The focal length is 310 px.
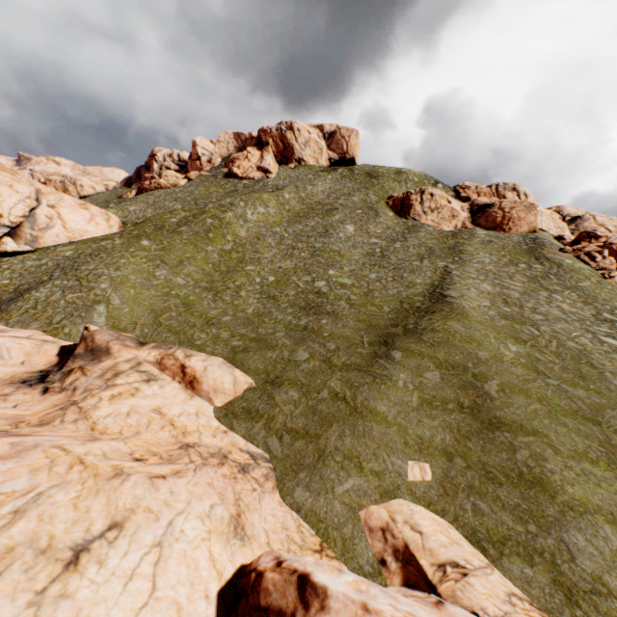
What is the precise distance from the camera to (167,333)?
81.4 feet

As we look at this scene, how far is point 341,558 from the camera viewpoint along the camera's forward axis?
420 inches

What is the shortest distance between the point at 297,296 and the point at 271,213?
24.0 m

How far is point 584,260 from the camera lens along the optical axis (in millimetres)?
37031

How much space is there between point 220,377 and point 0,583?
40.8 feet

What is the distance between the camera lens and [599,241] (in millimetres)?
42438

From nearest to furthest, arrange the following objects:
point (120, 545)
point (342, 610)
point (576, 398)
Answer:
1. point (342, 610)
2. point (120, 545)
3. point (576, 398)

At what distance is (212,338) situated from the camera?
80.9 feet

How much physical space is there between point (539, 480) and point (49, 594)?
54.0 feet

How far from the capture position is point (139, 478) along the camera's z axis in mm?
8461

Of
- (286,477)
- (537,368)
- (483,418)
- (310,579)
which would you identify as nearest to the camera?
(310,579)

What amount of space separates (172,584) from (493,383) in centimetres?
1843

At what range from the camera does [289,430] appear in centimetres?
1565

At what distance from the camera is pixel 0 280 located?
91.0 feet

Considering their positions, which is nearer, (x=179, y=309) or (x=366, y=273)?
(x=179, y=309)

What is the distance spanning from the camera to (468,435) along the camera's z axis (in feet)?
50.7

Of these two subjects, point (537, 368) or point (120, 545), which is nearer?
point (120, 545)

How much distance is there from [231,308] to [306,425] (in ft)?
52.9

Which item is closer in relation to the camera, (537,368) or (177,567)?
(177,567)

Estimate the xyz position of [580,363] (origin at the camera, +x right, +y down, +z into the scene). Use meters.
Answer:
(18.57, 3.78, 21.03)

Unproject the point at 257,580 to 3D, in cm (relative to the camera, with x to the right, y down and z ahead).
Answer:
(-116, 626, 709)

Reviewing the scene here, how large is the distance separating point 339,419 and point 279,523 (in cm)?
592

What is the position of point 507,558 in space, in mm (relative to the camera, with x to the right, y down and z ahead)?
(6841, 8597, 10602)
